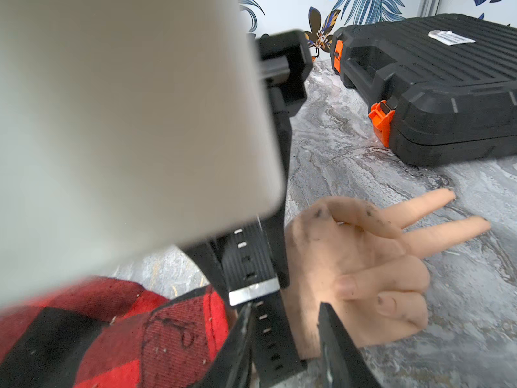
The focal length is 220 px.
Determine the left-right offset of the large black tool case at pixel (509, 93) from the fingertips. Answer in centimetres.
Right: 21.7 centimetres
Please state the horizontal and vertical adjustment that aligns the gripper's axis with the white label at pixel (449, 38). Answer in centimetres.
Right: 24.6 centimetres, then up: 13.4 centimetres
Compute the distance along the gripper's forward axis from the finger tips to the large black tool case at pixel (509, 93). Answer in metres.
0.169 metres
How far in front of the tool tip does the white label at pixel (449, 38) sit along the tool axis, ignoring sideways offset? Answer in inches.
13.2 inches
